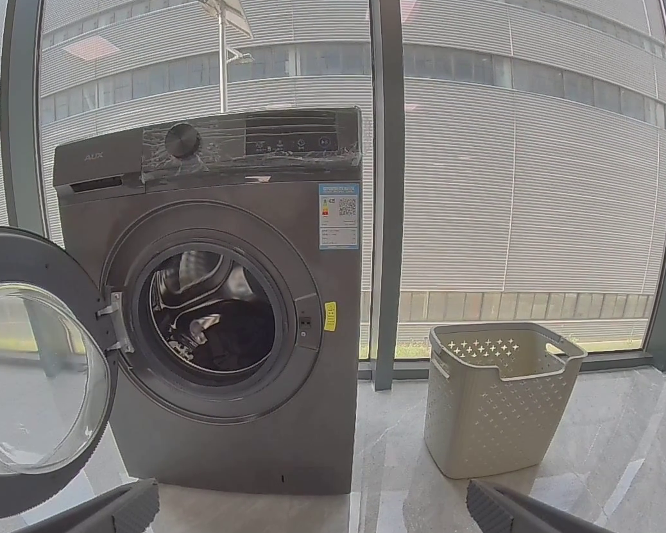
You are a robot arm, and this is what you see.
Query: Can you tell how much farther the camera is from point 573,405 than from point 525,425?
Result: Point 573,405 is farther by 327 mm.
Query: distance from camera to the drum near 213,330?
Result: The camera is 634 mm from the drum near 213,330.
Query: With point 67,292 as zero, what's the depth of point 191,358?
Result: Roughly 172 mm farther from the camera.
